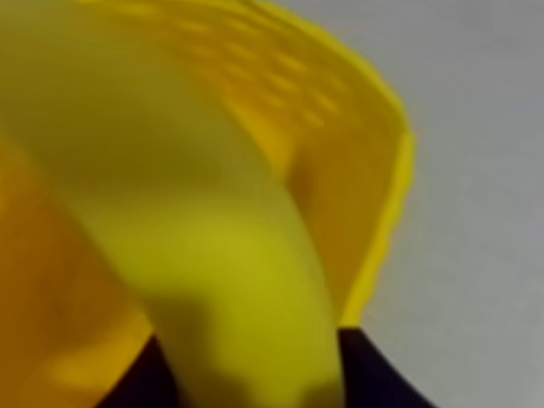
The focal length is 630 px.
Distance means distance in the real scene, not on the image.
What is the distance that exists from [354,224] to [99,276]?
0.516 ft

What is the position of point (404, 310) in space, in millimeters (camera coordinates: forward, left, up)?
(357, -78, -62)

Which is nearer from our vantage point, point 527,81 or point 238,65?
point 238,65

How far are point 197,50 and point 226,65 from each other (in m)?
0.02

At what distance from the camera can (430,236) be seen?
0.37 metres

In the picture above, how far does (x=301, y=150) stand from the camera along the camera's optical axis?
1.155 ft

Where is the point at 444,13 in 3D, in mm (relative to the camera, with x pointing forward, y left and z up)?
(395, -116, 128)

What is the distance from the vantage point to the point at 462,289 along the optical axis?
36.0 cm

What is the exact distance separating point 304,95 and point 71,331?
0.18m

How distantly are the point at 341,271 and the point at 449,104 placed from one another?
0.563 ft

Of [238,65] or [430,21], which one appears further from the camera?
[430,21]

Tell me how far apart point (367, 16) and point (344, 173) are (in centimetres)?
13.9

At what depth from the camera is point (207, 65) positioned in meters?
0.34

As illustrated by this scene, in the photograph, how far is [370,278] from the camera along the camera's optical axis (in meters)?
0.25

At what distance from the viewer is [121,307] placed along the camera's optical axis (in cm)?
34.7

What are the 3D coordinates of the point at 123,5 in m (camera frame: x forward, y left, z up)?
(0.280, 0.070, 0.095)

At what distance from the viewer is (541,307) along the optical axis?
359 mm

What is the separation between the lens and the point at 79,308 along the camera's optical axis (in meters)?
0.34

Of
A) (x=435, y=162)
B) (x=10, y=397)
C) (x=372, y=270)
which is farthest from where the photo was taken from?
(x=435, y=162)

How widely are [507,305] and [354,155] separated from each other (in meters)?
0.15

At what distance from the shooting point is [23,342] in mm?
316

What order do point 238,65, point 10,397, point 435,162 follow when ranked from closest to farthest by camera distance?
point 10,397
point 238,65
point 435,162
